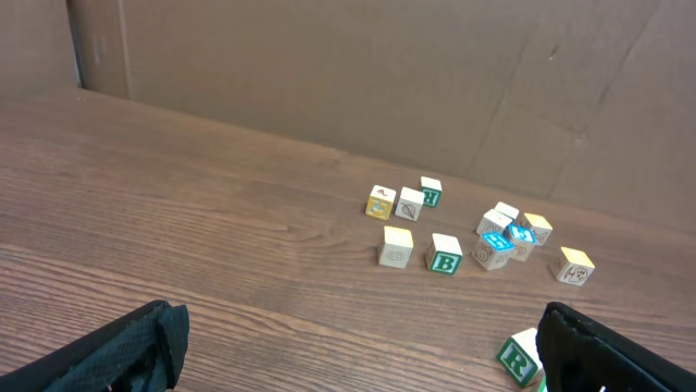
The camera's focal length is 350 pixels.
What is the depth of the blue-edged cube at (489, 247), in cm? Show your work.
True span: about 4.3 cm
Edge pixels: (480, 238), (506, 264)
Span in pixels = sqrt((506 - 480)^2 + (264 - 238)^2) = 37 px
Depth = focal length * true span / span in pixels = 350 * 4.3 / 37 = 40.7 cm
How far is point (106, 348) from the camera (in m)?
0.067
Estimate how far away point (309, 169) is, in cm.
54.3
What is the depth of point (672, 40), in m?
0.497
